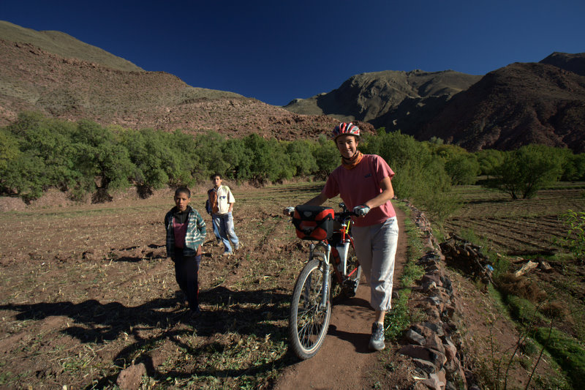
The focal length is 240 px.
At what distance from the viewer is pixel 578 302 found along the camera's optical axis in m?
8.52

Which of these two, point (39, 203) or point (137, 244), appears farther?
point (39, 203)

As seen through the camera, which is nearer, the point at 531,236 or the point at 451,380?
the point at 451,380

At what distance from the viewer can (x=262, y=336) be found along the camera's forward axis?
3297mm

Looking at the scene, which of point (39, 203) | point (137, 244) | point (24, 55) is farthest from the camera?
point (24, 55)

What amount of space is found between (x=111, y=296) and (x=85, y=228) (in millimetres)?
9711

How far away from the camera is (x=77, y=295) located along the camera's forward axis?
4.80 metres

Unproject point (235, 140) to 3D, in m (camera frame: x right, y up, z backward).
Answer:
(-10.06, 9.61, -41.84)

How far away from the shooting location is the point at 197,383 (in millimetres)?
2520

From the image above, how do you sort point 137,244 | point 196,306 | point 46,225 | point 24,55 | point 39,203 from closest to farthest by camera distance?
point 196,306
point 137,244
point 46,225
point 39,203
point 24,55

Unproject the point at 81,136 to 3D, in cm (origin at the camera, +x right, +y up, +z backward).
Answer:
(-2094, 581, -2370)

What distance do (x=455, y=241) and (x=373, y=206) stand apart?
973 cm

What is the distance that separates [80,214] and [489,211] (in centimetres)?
3809

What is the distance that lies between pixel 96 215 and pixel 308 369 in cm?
1926

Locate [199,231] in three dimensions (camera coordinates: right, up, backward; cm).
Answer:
(-152, -59, -389)

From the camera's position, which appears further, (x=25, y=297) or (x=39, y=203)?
(x=39, y=203)

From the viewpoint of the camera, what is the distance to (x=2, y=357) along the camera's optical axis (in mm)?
3096

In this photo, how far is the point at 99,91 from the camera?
6481cm

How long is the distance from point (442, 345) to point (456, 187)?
189ft

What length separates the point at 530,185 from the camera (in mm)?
33500

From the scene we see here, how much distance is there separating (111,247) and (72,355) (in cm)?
615

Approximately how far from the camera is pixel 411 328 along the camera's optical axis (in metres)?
2.96

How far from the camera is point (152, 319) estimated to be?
12.7ft
